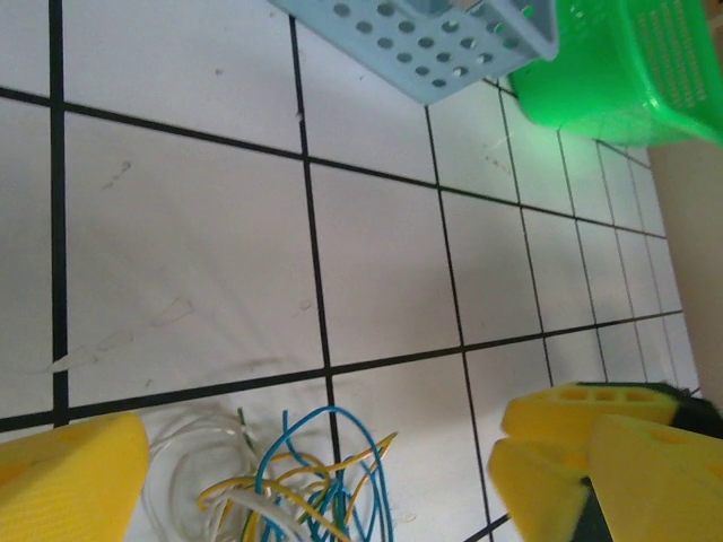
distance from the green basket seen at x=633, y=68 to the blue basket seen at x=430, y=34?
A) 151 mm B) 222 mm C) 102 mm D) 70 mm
A)

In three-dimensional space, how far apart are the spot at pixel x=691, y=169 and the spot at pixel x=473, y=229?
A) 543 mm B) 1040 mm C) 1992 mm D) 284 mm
A)

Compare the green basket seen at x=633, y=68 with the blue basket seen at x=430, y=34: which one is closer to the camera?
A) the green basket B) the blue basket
B)

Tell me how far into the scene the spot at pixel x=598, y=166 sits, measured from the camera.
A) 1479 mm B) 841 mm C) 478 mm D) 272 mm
C)

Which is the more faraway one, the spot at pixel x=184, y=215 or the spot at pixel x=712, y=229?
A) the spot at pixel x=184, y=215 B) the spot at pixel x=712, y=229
B)

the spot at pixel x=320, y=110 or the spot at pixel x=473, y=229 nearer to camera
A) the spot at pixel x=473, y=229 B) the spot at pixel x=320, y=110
B)

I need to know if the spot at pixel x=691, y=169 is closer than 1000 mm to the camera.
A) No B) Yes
B)

